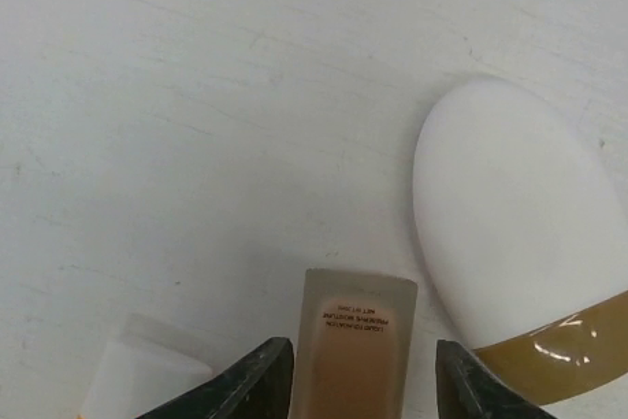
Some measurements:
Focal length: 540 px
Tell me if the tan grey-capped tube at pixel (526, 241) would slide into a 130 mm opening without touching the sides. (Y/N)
Y
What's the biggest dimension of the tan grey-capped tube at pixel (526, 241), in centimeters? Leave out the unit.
10.0
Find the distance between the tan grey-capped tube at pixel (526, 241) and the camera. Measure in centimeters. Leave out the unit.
15.6
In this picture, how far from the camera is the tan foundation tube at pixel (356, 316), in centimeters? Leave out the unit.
14.9
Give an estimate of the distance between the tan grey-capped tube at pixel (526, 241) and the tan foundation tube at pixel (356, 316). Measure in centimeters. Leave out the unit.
5.4
